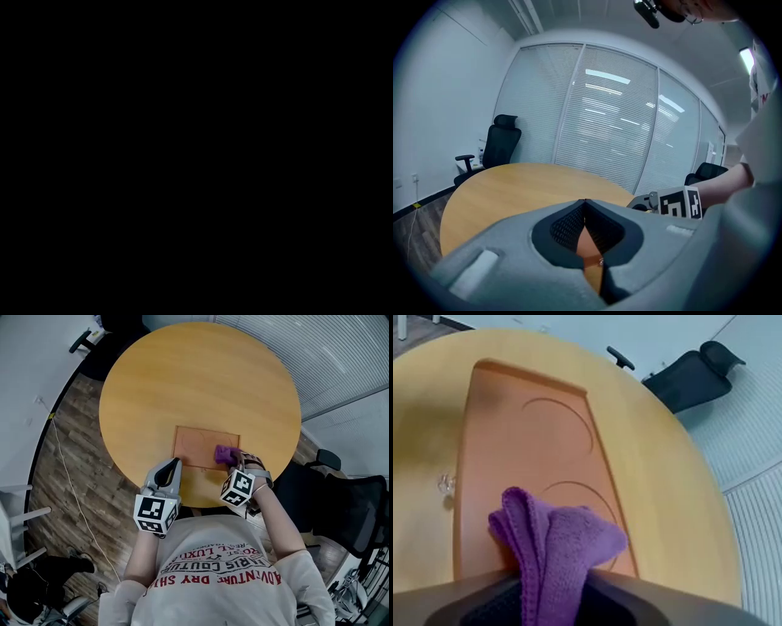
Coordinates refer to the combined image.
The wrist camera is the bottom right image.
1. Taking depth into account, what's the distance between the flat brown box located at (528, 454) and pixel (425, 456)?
about 12.2 centimeters
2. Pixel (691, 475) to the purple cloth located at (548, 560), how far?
about 57.4 centimeters
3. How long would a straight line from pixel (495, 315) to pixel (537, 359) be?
about 175.3 centimeters
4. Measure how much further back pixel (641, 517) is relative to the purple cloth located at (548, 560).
about 23.5 centimeters
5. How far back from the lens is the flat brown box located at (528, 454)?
about 15.2 centimeters
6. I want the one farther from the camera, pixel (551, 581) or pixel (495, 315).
pixel (495, 315)
